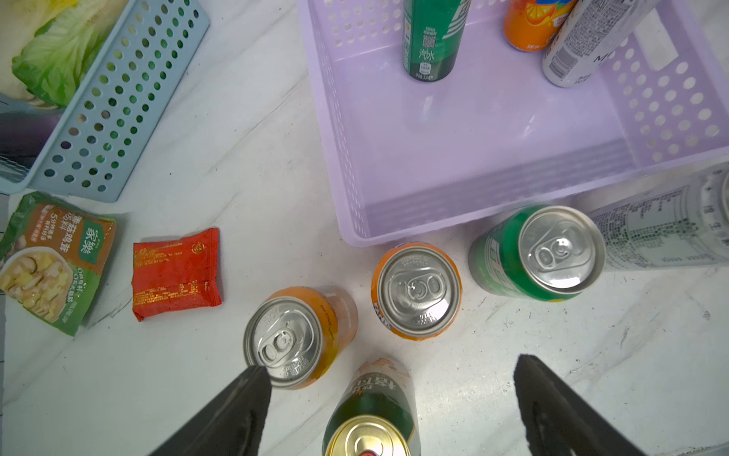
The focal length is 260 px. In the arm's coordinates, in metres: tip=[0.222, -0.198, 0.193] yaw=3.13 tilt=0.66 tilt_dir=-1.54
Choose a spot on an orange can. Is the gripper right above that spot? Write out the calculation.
Orange can: at (416, 279)
Spot straight below the gripper: (383, 313)
Offset right in the picture ≈ 0.024 m
Offset up in the picture ≈ 0.032 m
Picture right, in the arm's axes = (cos(yaw), sin(yaw)) = (cos(3.13), sin(3.13)) = (-1.000, 0.012)
Picture up, in the arm's axes = (-sin(yaw), cos(yaw)) = (-0.012, -1.000)
Move = offset right * picture right + offset up * picture up = 0.024 * (-1.000, 0.012) + 0.032 * (-0.012, -1.000) = (-0.024, -0.032) m
Target = tip + move = (0.222, -0.198) + (-0.024, -0.032) = (0.198, -0.230) m
Length of the move = sqrt((-0.024)^2 + (-0.032)^2) = 0.040 m
Lined up (within 0.02 m)? 0.040 >= 0.02, so no
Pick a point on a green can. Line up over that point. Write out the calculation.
Green can: at (537, 257)
Spot straight below the gripper: (383, 313)
Offset right in the picture ≈ 0.101 m
Offset up in the picture ≈ 0.045 m
Picture right, in the arm's axes = (cos(yaw), sin(yaw)) = (cos(3.13), sin(3.13)) = (-1.000, 0.012)
Picture up, in the arm's axes = (-sin(yaw), cos(yaw)) = (-0.012, -1.000)
Move = offset right * picture right + offset up * picture up = 0.101 * (-1.000, 0.012) + 0.045 * (-0.012, -1.000) = (-0.102, -0.044) m
Target = tip + move = (0.222, -0.198) + (-0.102, -0.044) = (0.120, -0.242) m
Length of the move = sqrt((-0.102)^2 + (-0.044)^2) = 0.111 m
Already lined up (within 0.02 m)? 0.111 >= 0.02, so no
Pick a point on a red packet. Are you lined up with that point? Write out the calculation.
Red packet: at (175, 266)
Spot straight below the gripper: (383, 313)
Offset right in the picture ≈ -0.227 m
Offset up in the picture ≈ 0.047 m
Picture right, in the arm's axes = (cos(yaw), sin(yaw)) = (cos(3.13), sin(3.13)) = (-1.000, 0.012)
Picture up, in the arm's axes = (-sin(yaw), cos(yaw)) = (-0.012, -1.000)
Move = offset right * picture right + offset up * picture up = -0.227 * (-1.000, 0.012) + 0.047 * (-0.012, -1.000) = (0.226, -0.050) m
Target = tip + move = (0.222, -0.198) + (0.226, -0.050) = (0.448, -0.248) m
Length of the move = sqrt(0.226^2 + (-0.050)^2) = 0.231 m
Lined up (within 0.02 m)? 0.231 >= 0.02, so no
